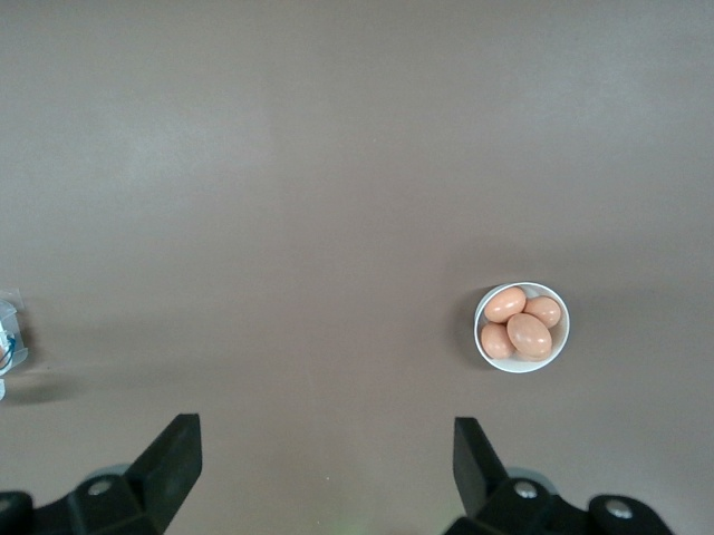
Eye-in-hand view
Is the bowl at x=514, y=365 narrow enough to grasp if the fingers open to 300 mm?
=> Yes
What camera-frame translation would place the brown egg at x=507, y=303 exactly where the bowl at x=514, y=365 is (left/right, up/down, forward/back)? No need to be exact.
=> 14 mm to the right, 78 mm down, 10 mm forward
